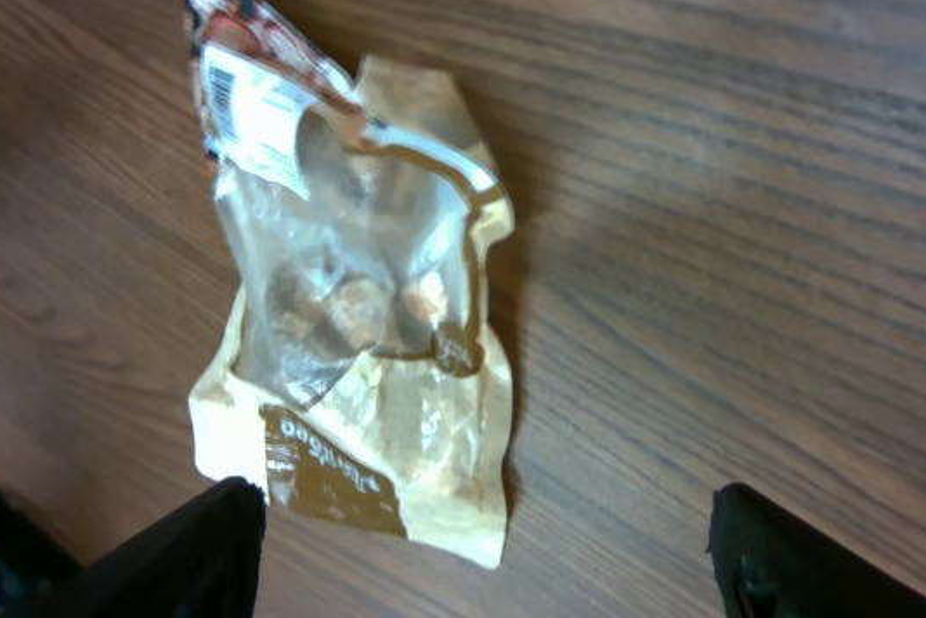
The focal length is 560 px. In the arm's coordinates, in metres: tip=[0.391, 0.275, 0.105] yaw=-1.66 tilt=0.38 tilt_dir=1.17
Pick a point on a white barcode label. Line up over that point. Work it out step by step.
White barcode label: pixel (259, 105)
Where the gripper would land: (616, 314)
Gap right in the picture ≈ -0.107 m
Gap up in the picture ≈ 0.068 m
Picture right, in the arm's axes = (cos(yaw), sin(yaw)) = (cos(-1.66), sin(-1.66)) = (-0.089, -0.996)
Picture up, in the arm's axes = (-sin(yaw), cos(yaw)) = (0.996, -0.089)
Move = gap right × picture right + gap up × picture up = -0.107 × (-0.089, -0.996) + 0.068 × (0.996, -0.089) = (0.077, 0.101) m
Goal = tip + move = (0.391, 0.275) + (0.077, 0.101) = (0.468, 0.376) m
Length of the move = √(0.077² + 0.101²) = 0.127 m
Lined up before the move (within 0.02 m)? 0.127 ≥ 0.02, so no
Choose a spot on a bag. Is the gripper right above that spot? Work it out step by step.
Bag: pixel (352, 394)
Where the gripper would land: (616, 314)
Gap right in the picture ≈ -0.090 m
Gap up in the picture ≈ -0.034 m
Picture right, in the arm's axes = (cos(yaw), sin(yaw)) = (cos(-1.66), sin(-1.66)) = (-0.089, -0.996)
Picture up, in the arm's axes = (-sin(yaw), cos(yaw)) = (0.996, -0.089)
Move = gap right × picture right + gap up × picture up = -0.090 × (-0.089, -0.996) + (-0.034) × (0.996, -0.089) = (-0.026, 0.093) m
Goal = tip + move = (0.391, 0.275) + (-0.026, 0.093) = (0.365, 0.368) m
Length of the move = √((-0.026)² + 0.093²) = 0.097 m
Lined up (within 0.02 m)? 0.097 ≥ 0.02, so no
